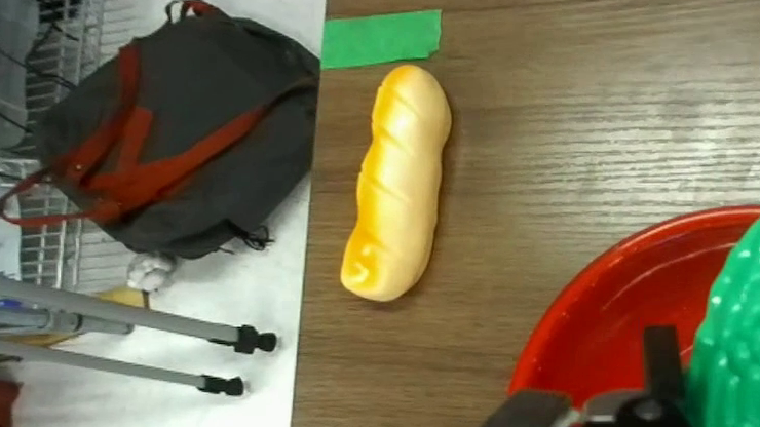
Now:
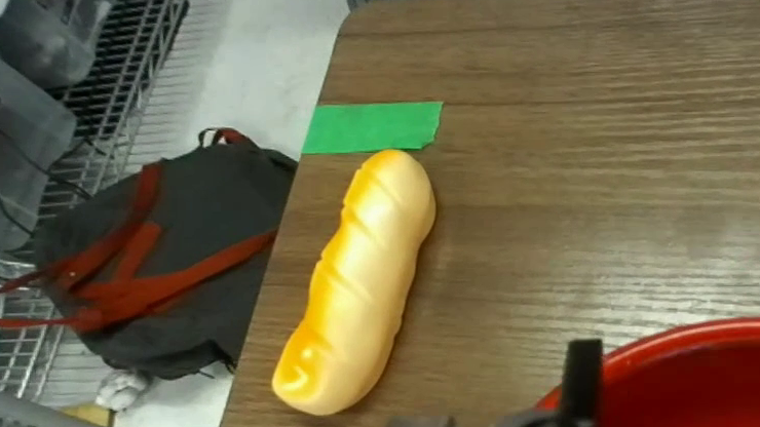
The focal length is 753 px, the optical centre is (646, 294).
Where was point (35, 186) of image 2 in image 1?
[15, 79]
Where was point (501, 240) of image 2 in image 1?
[512, 138]
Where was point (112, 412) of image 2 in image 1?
[145, 293]
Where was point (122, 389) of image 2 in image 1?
[151, 271]
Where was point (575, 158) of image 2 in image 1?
[568, 57]
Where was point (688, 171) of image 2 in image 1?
[668, 63]
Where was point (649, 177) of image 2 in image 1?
[635, 70]
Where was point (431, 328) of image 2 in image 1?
[464, 220]
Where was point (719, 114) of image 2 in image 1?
[692, 6]
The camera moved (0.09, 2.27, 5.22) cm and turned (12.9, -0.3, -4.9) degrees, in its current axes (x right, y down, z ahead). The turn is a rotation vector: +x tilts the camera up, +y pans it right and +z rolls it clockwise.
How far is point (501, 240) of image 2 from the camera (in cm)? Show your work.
Match in image 1: (512, 138)
Lens distortion: small
Corrected for the turn = (512, 138) rotated by (-12.9, 0.3, 4.9) degrees = (525, 299)
Parallax in y = 299 - 240 = 59 px
Pixels from centre = 299 - 294 = 5 px
Depth = (focal length × move down - pixels from centre × move ahead) / parallax = (753 × 2.27 - 5 × 5.22) / 59 = (1709.31 - 26.1) / 59 = 1683.21 / 59 = 28.5 cm
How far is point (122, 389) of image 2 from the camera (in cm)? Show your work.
Match in image 1: (151, 271)
Lens distortion: small
Corrected for the turn = (151, 271) rotated by (-12.9, 0.3, 4.9) degrees = (147, 399)
Parallax in x = 147 - 122 = 25 px
Pixels from centre = 147 - 646 = -499 px
Depth = (focal length × move right - pixels from centre × move ahead) / parallax = (753 × 0.09 - (-499) × 5.22) / 25 = (67.77 - (-2604.78)) / 25 = 2672.55 / 25 = 106.9 cm
